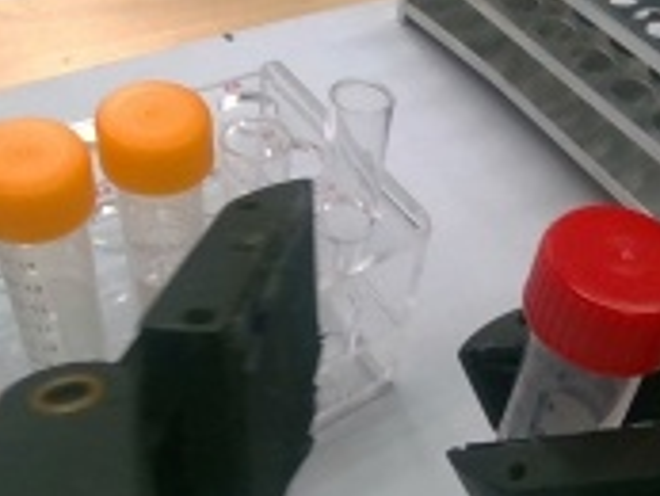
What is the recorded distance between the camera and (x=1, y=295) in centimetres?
19.2

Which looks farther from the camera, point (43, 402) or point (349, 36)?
point (349, 36)

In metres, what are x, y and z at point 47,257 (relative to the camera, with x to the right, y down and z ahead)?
(-0.049, 0.002, 0.153)

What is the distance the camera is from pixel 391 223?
21.3 cm

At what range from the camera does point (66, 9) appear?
430 millimetres

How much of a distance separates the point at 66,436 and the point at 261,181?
0.160 m

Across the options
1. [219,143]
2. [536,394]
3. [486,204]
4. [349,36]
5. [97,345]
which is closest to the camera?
[536,394]

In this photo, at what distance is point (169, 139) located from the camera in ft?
0.499

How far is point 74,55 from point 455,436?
0.864ft

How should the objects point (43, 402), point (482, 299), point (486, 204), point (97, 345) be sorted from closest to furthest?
point (43, 402)
point (97, 345)
point (482, 299)
point (486, 204)

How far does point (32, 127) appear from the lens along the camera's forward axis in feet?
0.489

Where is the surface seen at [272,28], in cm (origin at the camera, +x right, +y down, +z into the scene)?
(-2.6, -10.3, 39.5)

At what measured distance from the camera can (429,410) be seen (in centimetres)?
25.9

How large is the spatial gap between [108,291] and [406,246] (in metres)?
0.071

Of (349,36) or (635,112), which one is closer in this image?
(635,112)

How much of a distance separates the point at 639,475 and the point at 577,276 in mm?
27

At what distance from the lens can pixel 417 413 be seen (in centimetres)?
25.8

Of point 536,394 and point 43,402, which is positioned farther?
point 536,394

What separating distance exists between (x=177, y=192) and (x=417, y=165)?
19.2cm

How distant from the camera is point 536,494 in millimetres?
107

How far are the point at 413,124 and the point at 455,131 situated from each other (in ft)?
0.060

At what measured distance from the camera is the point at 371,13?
41.1 cm

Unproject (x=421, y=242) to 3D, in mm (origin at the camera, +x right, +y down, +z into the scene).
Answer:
(24, -2, 213)
